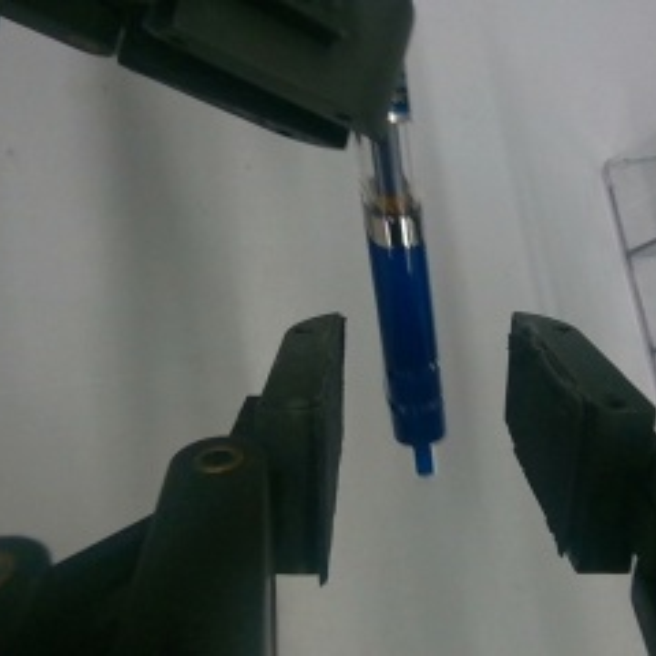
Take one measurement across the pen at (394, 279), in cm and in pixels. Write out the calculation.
Actual size ≈ 1.1 cm
Edge pixels: (372, 282), (429, 276)
Size in pixels = √((429 - 372)² + (282 - 276)²) = 57 px
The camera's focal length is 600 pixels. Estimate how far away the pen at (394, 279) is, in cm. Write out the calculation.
Depth = focal length · actual size / size in pixels = 600 · 1.1 / 57 = 11.6 cm
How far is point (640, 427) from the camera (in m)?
0.073
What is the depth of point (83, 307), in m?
0.210
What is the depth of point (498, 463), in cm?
22.5
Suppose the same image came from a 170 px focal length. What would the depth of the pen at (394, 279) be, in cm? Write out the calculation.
Depth = focal length · actual size / size in pixels = 170 · 1.1 / 57 = 3.3 cm
